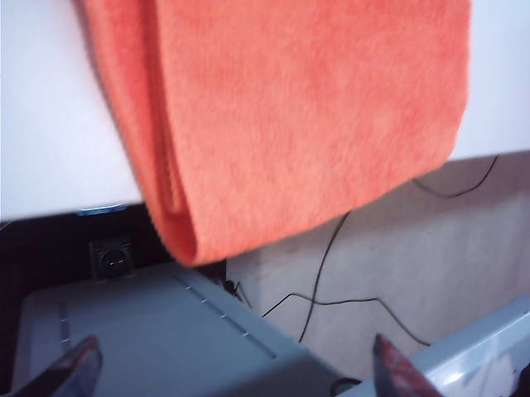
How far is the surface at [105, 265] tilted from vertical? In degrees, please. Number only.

85

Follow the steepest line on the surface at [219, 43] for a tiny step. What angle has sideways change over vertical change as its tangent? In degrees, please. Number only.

88

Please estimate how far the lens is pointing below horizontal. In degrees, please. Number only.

54

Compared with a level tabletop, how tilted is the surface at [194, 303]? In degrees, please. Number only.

85

